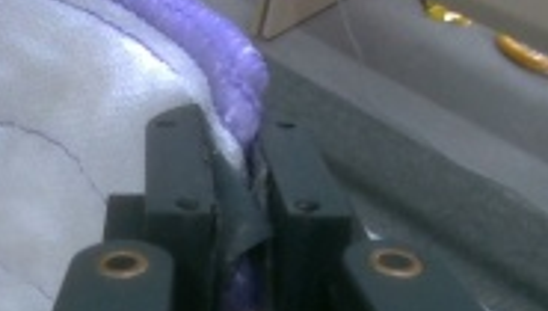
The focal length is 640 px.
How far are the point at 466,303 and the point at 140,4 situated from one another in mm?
69

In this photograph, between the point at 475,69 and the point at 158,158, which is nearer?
the point at 158,158

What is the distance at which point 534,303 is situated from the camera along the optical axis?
140.2 centimetres

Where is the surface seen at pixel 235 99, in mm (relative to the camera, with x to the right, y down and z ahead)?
(-6, -8, 96)

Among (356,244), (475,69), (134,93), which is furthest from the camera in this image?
(475,69)

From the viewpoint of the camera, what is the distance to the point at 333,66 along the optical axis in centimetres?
186.6

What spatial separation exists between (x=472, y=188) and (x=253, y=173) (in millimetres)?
1593

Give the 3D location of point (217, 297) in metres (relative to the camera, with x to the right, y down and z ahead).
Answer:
(-0.007, 0.018, 0.082)

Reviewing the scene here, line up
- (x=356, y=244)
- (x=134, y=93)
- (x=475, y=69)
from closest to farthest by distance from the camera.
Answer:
(x=356, y=244) < (x=134, y=93) < (x=475, y=69)

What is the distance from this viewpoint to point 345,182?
153.3cm

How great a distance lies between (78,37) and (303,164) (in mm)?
51

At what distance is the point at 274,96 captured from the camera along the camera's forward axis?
1709mm

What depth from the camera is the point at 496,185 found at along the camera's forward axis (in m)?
1.648

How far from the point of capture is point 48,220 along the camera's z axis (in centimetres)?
12.9

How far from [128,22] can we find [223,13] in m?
1.901

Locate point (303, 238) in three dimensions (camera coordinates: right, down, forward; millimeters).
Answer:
(3, 9, 76)

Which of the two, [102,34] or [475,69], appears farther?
[475,69]

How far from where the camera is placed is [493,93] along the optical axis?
1.941 m

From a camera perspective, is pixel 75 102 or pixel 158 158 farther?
pixel 75 102

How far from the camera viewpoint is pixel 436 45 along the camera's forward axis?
2071mm

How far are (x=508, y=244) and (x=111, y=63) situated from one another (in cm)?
150.5

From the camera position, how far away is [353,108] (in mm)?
1747

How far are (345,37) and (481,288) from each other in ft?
2.915
